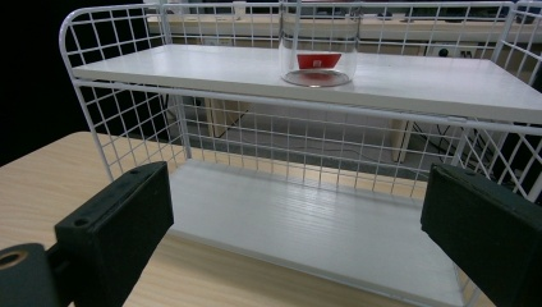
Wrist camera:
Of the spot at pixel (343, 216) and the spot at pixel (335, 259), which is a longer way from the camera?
The spot at pixel (343, 216).
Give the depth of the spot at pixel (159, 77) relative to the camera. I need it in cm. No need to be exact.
It's 24 cm away.
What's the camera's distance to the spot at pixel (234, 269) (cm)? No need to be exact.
31 cm or so.
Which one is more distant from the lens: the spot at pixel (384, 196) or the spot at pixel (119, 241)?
The spot at pixel (384, 196), I'd say.
